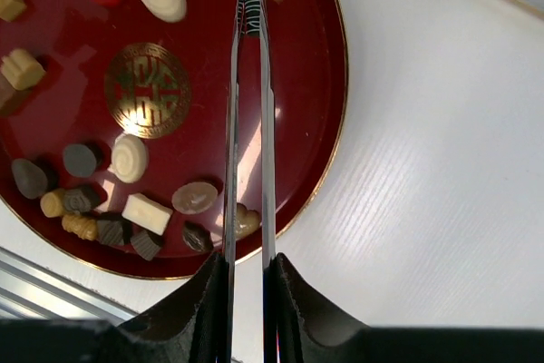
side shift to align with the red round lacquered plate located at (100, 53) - Left: 11.7 cm.
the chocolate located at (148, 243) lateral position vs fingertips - Left: 8.7 cm.
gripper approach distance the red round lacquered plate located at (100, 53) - 18.6 cm.
